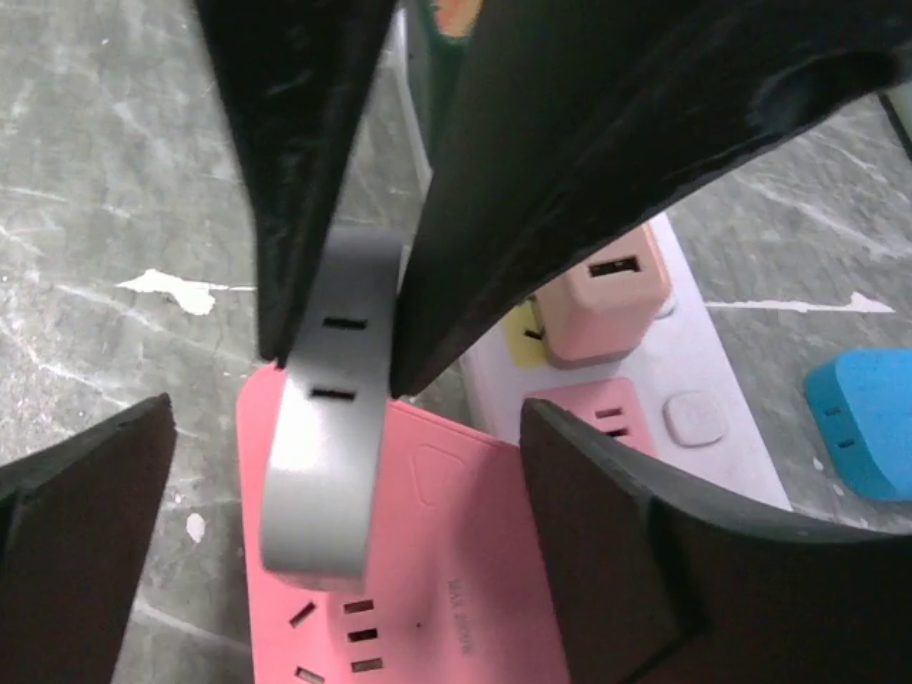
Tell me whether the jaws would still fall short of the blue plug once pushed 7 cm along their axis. No
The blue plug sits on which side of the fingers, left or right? Right
